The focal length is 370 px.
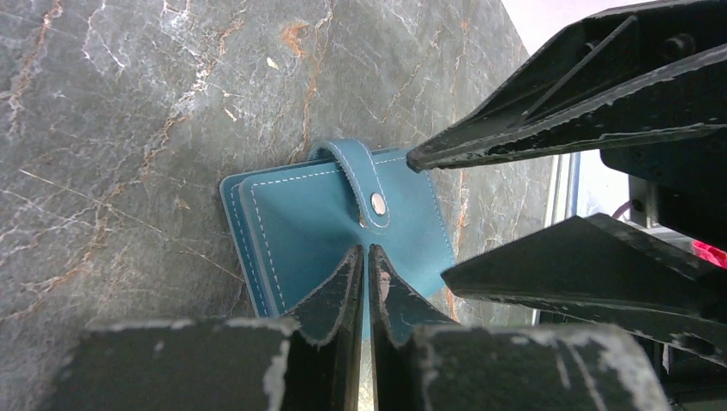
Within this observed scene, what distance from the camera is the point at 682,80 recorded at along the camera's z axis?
83 mm

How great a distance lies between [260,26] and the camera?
0.512 feet

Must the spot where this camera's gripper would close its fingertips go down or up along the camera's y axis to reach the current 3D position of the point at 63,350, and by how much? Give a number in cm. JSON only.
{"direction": "down", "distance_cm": 1.9}

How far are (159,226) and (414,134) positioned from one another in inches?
5.88

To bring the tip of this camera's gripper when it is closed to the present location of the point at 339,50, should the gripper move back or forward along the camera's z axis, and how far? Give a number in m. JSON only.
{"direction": "forward", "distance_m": 0.039}

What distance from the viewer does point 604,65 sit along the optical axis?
11.3 centimetres

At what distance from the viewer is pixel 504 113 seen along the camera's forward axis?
12.7 centimetres

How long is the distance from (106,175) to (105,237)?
1.8 cm

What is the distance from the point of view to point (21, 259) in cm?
9.3

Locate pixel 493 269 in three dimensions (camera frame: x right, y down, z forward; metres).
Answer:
(0.050, 0.025, 0.148)

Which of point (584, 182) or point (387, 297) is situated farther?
point (584, 182)

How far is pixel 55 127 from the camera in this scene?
0.102 metres

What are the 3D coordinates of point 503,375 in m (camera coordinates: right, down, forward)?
(0.011, 0.014, 0.031)

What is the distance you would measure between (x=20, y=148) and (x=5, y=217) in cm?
1.8

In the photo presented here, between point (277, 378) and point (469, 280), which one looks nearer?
point (277, 378)

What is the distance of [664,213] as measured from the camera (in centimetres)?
14.8

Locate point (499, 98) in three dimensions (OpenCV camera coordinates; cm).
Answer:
(4.6, -3.9, 13.1)

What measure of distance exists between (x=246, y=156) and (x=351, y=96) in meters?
0.071

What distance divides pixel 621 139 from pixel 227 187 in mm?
122

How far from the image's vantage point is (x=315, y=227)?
140 millimetres

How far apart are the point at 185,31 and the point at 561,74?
5.37 inches

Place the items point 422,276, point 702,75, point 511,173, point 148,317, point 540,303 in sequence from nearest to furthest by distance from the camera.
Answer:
point 702,75, point 148,317, point 540,303, point 422,276, point 511,173

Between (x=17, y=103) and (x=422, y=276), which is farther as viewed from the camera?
(x=422, y=276)

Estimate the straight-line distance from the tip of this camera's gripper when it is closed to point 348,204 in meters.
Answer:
0.021

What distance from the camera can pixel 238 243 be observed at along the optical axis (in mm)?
129

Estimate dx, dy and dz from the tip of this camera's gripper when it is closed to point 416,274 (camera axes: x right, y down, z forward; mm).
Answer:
(24, 13, 25)

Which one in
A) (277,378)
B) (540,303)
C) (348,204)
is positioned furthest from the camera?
(348,204)
